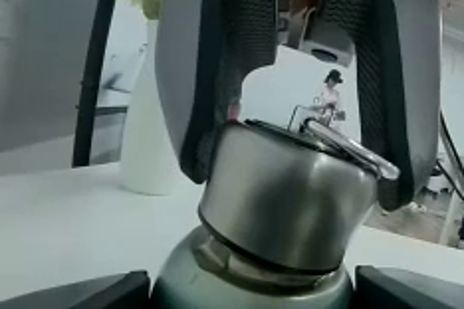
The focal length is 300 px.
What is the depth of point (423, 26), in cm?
10.0
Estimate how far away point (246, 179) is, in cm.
7.2
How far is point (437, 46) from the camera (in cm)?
9.7
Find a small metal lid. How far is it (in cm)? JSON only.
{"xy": [282, 197], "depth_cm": 6.9}
